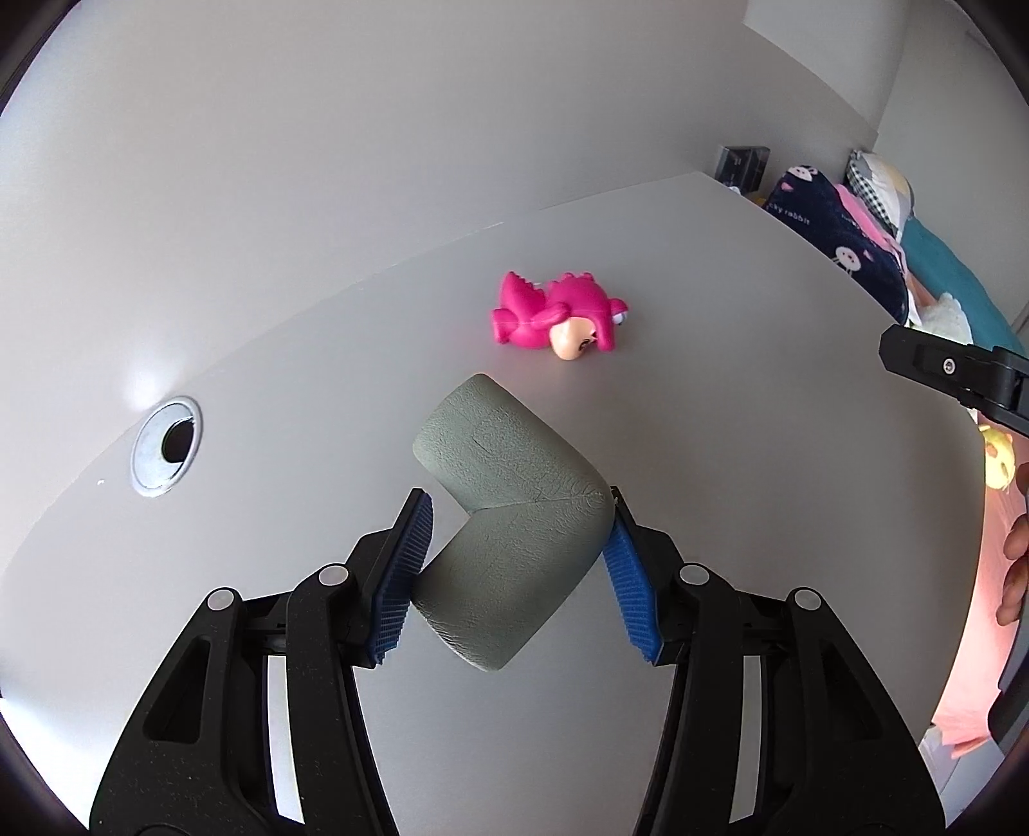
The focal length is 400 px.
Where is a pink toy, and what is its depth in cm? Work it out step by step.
Position in the image: (573, 314)
Opposite edges: (500, 296), (613, 325)
Size in the image = √((613 − 500)² + (325 − 296)²) = 117 px
True size ≈ 5.7 cm
Depth = focal length × true size ÷ size in the image = 400 × 5.7 ÷ 117 = 19.5 cm
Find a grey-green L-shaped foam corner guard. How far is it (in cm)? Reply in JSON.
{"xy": [541, 506], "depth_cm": 9.7}
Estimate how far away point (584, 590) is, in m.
0.145
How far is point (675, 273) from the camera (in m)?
0.259
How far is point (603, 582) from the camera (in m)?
0.147
